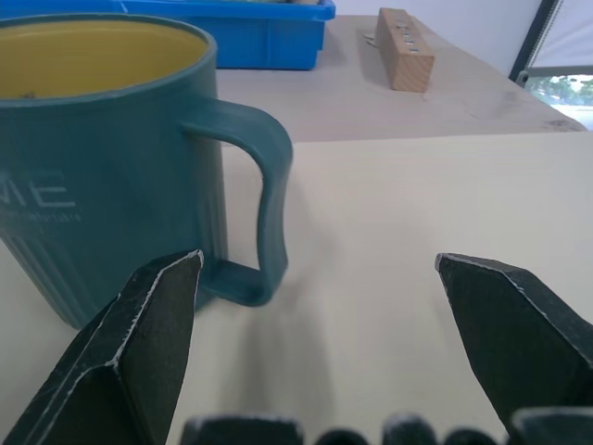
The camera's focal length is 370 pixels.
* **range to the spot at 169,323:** 7 cm
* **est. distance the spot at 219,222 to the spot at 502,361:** 9 cm
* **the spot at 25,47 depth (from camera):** 12 cm
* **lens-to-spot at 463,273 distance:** 9 cm
